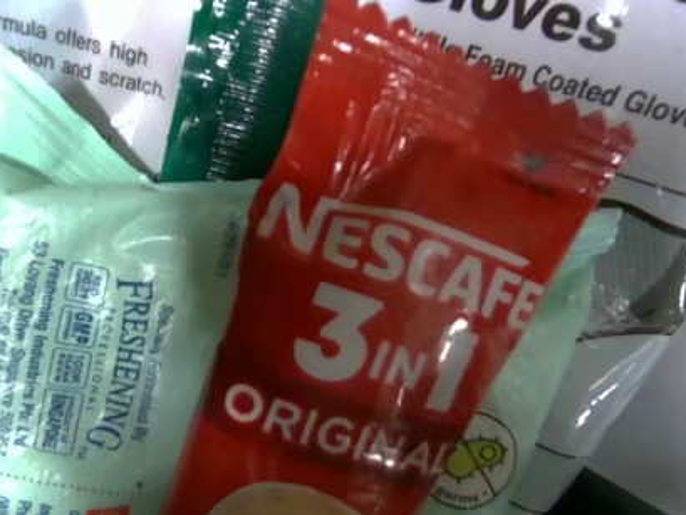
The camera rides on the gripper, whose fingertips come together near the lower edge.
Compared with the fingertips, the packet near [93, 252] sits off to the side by 1.8 centimeters left.
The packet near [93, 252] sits 6.0 centimeters from the camera.
